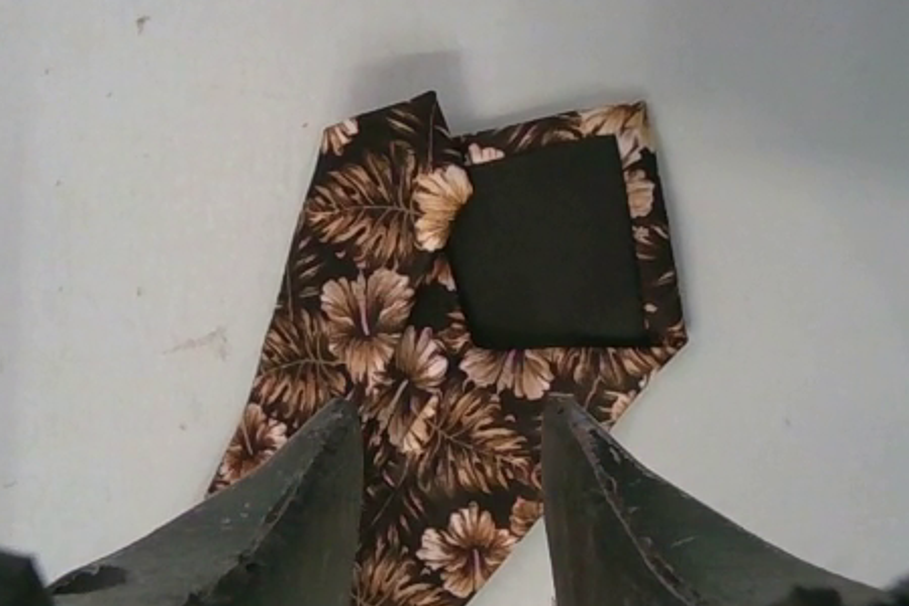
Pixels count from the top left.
Q: How far to the side of the end effector does the fabric @ column 518, row 207 lie, in centimeters?
A: 1.6 cm right.
Q: How far ahead of the fingertips, in the direction they point, is the fabric @ column 518, row 207, in centimeters?
A: Close to 7.0 cm.
